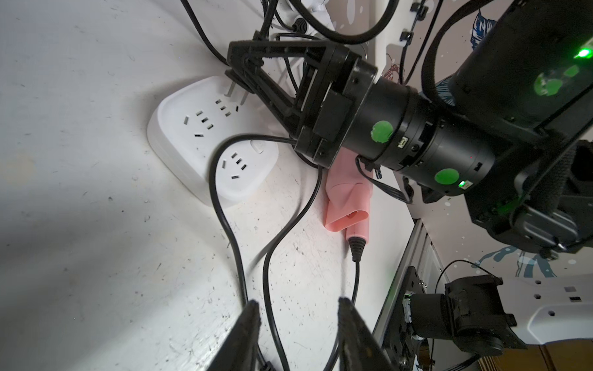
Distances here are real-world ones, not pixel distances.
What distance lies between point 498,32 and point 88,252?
0.265 meters

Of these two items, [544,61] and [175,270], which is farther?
[175,270]

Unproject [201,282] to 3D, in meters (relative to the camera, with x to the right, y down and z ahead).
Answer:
(-0.075, 0.071, 0.174)

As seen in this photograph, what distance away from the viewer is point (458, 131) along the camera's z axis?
0.497 feet

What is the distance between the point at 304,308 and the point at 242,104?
0.692ft

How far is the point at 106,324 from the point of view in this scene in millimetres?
130

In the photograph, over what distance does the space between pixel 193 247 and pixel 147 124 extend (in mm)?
100

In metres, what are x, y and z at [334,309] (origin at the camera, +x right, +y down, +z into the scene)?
(0.046, 0.143, 0.272)

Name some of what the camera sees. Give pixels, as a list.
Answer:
- green lamp (583, 53)

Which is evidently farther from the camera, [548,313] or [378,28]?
[548,313]

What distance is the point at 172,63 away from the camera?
20.8 cm

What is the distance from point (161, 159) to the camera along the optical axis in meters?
0.177

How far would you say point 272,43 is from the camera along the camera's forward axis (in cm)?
15.3

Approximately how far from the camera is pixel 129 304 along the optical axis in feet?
0.459

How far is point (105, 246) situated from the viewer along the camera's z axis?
0.140m

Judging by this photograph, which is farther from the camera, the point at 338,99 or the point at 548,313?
the point at 548,313

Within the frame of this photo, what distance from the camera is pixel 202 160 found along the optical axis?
172 mm

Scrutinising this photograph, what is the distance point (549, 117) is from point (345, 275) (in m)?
0.252
